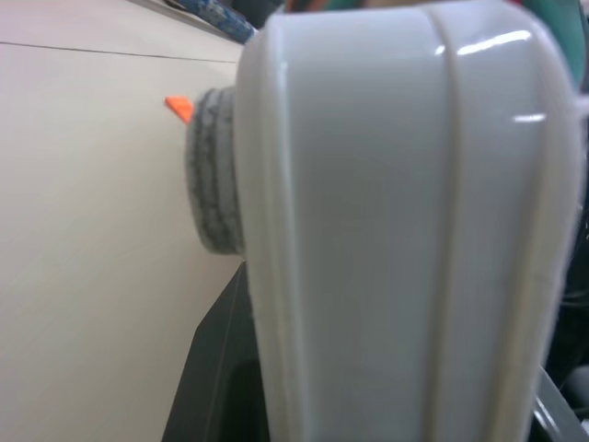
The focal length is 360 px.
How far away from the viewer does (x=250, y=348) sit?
60 millimetres

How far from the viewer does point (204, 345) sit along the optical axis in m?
0.062

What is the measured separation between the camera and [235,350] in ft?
0.198

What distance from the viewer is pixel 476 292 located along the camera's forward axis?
5.1 centimetres

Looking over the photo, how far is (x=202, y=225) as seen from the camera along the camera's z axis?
57 millimetres
